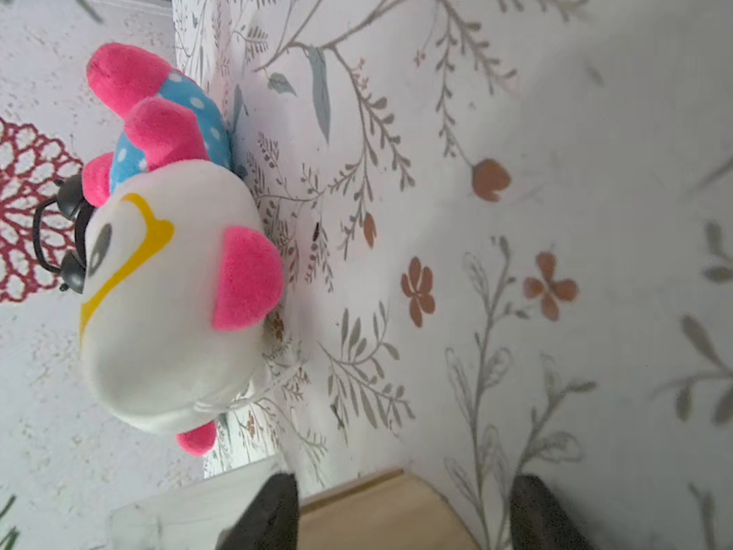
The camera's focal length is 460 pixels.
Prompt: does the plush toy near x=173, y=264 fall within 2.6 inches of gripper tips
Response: No.

